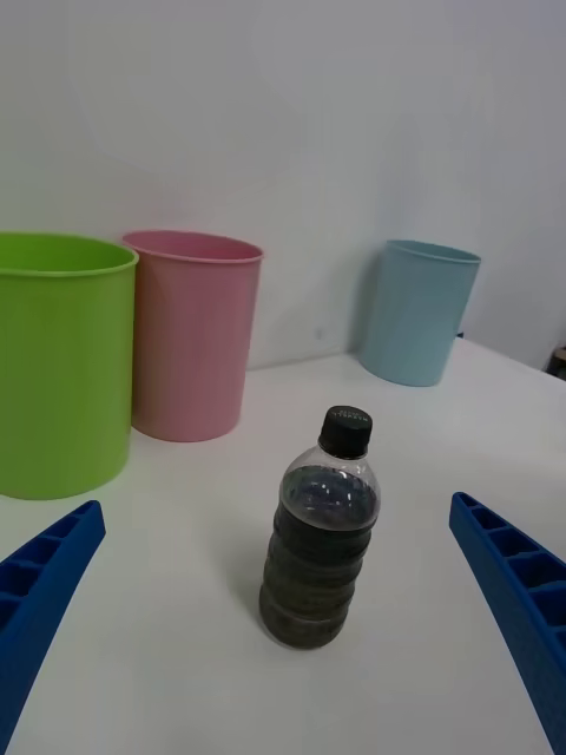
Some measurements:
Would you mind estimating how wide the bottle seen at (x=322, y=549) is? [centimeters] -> 6.5 centimetres.
